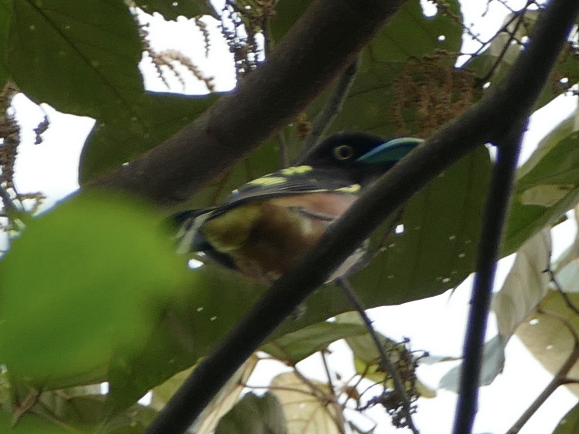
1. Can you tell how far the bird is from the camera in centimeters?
67.5
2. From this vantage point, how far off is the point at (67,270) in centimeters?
30.7
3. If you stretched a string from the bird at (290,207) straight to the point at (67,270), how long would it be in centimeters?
37.3
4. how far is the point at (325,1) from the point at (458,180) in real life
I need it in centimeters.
19.7
